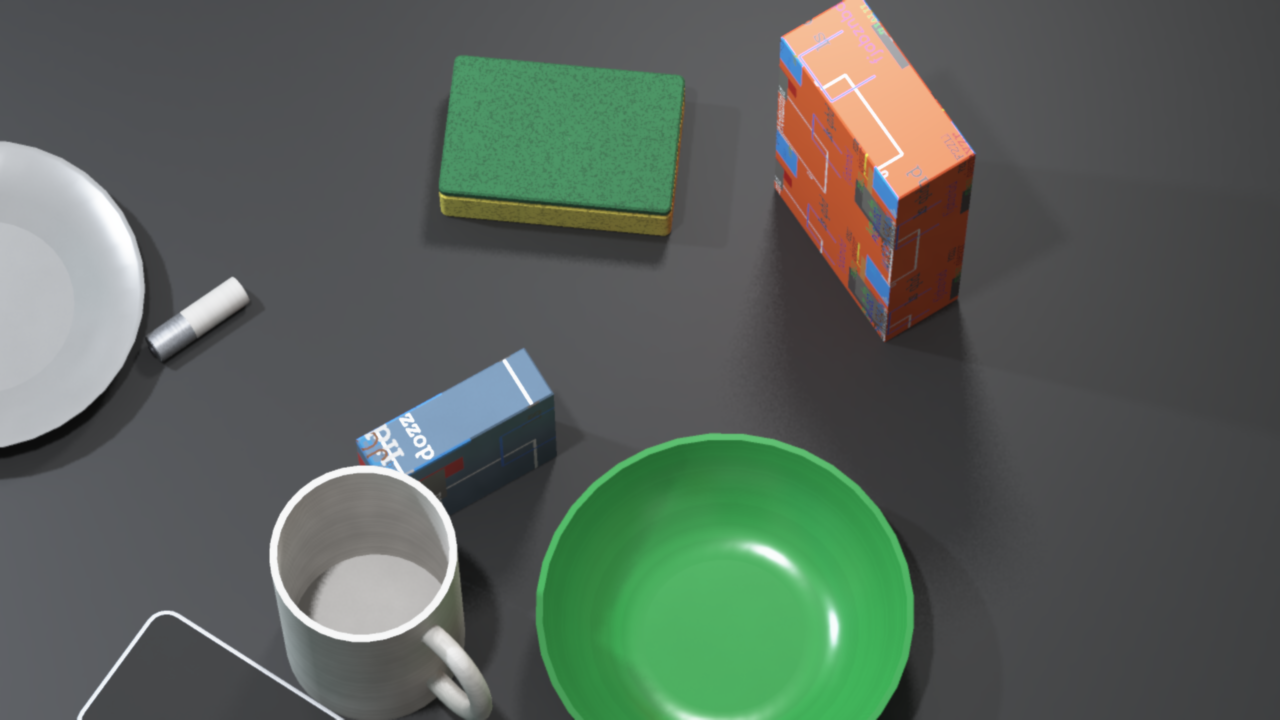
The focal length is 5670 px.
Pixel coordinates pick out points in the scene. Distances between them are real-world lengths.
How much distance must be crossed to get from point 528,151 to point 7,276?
0.818 ft

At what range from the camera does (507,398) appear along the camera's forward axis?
2.536 meters

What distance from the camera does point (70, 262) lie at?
264.1 centimetres

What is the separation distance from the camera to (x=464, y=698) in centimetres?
253.0

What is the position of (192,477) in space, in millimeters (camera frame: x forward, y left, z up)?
(2607, 206, -54)

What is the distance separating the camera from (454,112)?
8.669 feet

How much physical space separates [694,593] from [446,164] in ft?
0.767

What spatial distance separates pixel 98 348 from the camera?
2.616 metres

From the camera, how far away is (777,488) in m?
2.580

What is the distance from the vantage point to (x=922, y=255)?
8.391 feet

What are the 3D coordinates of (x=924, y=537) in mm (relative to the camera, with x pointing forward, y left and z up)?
(2594, -130, -81)

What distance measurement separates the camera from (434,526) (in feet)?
8.242

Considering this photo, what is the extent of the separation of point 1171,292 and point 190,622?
0.480 meters

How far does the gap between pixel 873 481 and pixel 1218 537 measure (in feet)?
0.524
